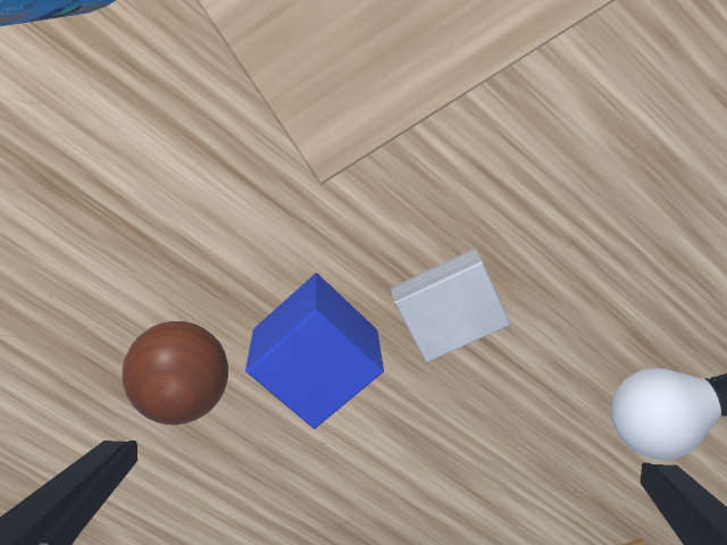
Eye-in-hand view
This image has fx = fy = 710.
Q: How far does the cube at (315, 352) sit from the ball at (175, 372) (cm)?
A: It comes to 5.1 centimetres.
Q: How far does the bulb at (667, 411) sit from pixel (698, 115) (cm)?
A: It comes to 11.5 centimetres.
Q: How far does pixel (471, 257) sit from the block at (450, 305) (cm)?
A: It comes to 2.1 centimetres.
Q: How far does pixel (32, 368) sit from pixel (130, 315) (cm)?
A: It comes to 4.9 centimetres.
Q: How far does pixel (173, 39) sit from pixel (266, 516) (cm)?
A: It comes to 21.2 centimetres.
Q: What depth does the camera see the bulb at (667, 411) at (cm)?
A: Maybe 27.7 centimetres.
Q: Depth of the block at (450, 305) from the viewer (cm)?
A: Approximately 27.4 centimetres.
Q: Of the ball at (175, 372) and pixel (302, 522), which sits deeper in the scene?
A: Pixel (302, 522) is more distant.
